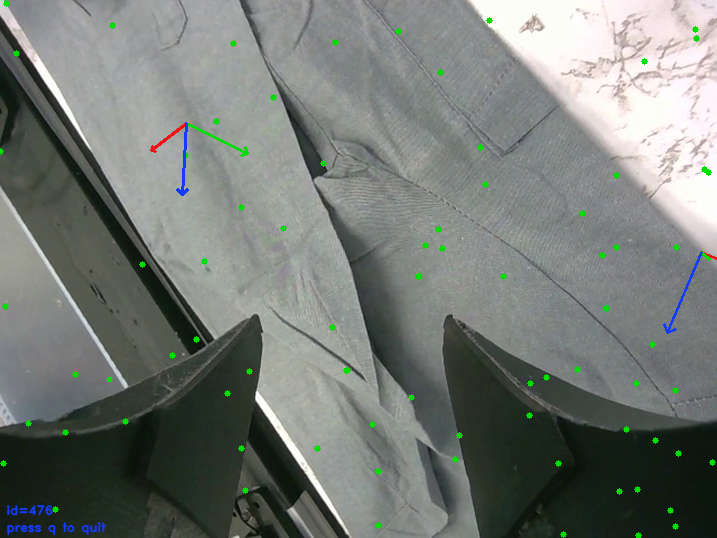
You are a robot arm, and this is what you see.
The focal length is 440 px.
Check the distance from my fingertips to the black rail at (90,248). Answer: About 36 cm.
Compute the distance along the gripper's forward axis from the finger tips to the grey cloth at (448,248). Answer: About 7 cm.
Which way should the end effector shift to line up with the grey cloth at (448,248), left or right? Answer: Right.
